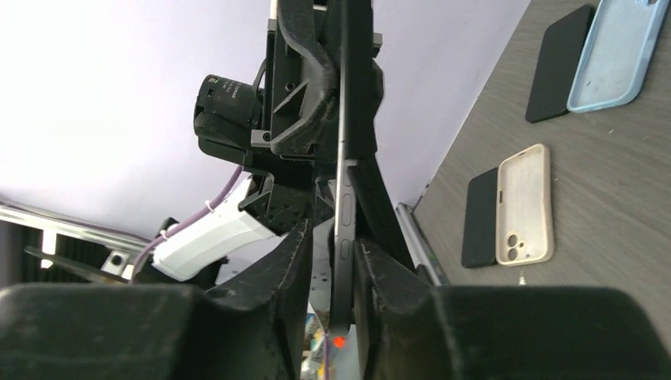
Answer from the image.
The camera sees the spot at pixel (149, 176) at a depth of seven hundred thirty-eight millimetres.
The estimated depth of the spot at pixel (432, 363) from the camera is forty-four millimetres.
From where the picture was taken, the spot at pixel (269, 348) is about sixty-eight millimetres away.
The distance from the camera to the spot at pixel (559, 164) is four hundred five millimetres.
